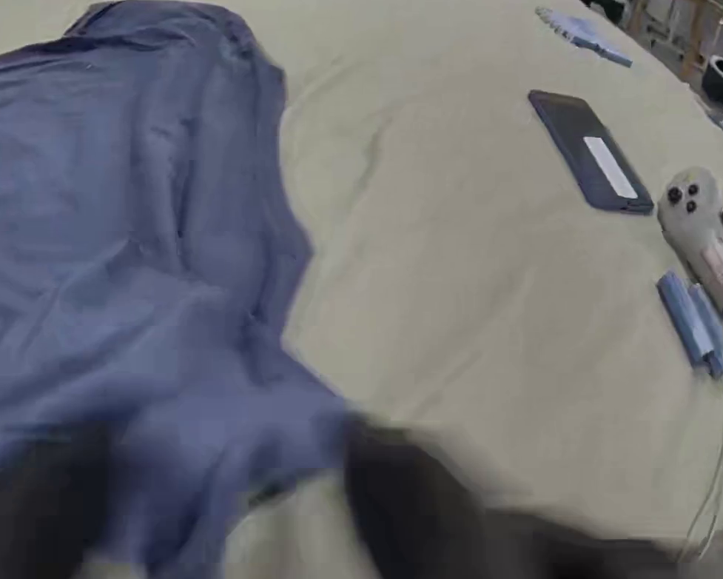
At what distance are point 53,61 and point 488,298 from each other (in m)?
0.479

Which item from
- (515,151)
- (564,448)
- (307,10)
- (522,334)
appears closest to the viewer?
(564,448)

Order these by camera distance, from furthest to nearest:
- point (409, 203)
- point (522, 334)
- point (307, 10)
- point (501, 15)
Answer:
point (501, 15)
point (307, 10)
point (409, 203)
point (522, 334)

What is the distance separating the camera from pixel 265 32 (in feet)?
1.390

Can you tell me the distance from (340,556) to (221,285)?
0.145m

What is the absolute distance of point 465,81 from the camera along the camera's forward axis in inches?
15.82

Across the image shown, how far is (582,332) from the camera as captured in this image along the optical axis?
0.796ft

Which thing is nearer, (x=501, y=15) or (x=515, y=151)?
(x=515, y=151)

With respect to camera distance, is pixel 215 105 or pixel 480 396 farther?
pixel 215 105

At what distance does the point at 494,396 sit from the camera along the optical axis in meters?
0.210

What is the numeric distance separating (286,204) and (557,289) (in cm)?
18.3

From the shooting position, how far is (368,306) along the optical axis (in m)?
0.228

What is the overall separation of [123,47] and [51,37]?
0.603 feet

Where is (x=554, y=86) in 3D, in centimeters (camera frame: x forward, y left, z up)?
(43.7, -24.3, 21.9)

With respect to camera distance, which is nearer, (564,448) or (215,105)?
(564,448)

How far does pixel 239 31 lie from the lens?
366 mm

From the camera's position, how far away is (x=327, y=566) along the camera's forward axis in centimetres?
15.5

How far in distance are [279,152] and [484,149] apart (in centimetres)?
16.8

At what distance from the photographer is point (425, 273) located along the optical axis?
0.249 m

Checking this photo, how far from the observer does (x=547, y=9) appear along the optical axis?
0.685m

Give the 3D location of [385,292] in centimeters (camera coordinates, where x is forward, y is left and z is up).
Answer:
(23.7, -1.4, -0.2)

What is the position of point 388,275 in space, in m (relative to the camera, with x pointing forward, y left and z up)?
(0.244, -0.016, 0.008)

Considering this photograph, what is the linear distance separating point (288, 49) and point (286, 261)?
0.963 ft
